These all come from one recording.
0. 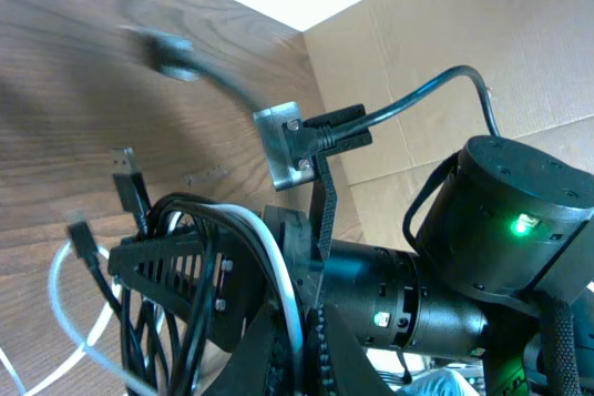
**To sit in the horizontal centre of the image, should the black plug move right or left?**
right

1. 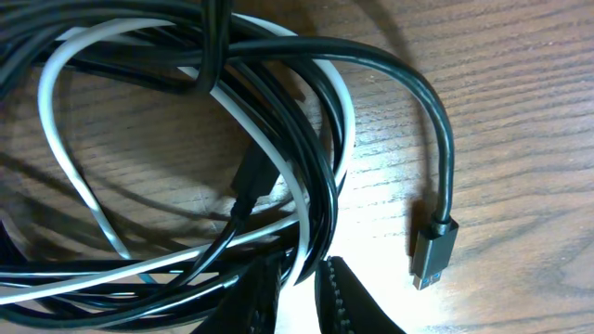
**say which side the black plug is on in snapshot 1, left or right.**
right

